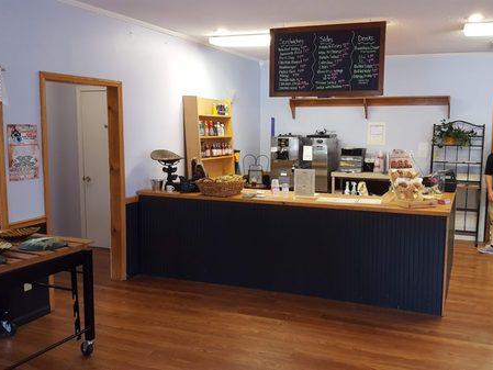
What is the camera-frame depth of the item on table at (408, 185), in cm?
403.1
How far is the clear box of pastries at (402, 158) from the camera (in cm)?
431.2
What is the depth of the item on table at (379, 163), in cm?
683.8
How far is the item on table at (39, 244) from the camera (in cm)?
297.1
